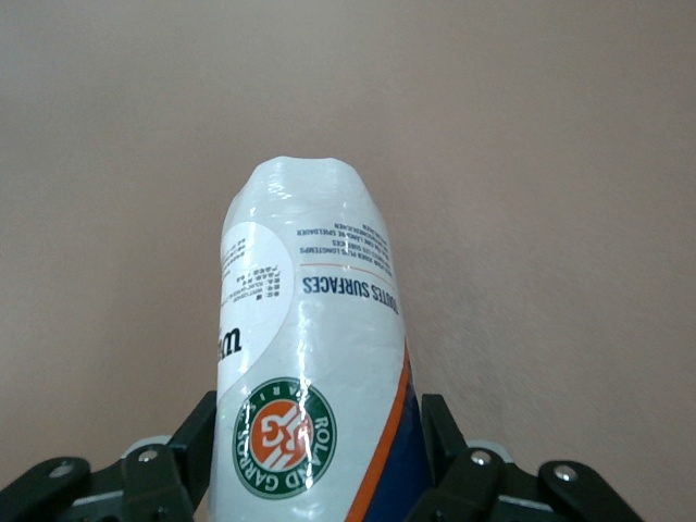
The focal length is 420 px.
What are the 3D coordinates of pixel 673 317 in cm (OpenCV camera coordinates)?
(13.9, 2.2, 18.1)

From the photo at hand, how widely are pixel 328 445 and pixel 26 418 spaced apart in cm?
20.4

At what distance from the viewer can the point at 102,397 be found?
21.8cm

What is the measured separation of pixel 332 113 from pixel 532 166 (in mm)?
139

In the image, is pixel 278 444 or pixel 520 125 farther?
pixel 520 125

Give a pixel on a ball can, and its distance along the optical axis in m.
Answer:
(305, 359), 0.117 m

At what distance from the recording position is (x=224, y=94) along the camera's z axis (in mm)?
333

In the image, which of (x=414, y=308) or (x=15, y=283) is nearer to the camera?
(x=414, y=308)

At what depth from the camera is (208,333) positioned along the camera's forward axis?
22.5 centimetres

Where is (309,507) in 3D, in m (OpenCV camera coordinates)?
(-0.010, 0.058, 0.101)

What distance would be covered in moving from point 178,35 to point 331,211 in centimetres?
35.9

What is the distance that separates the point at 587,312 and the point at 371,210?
11.2 cm

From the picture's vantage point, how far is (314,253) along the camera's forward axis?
0.134 metres

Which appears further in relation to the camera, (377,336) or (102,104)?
(102,104)

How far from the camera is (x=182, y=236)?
0.265 m

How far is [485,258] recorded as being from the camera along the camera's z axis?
21.3 centimetres

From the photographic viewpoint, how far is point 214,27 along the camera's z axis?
39.0cm

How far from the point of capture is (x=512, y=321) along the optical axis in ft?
0.637
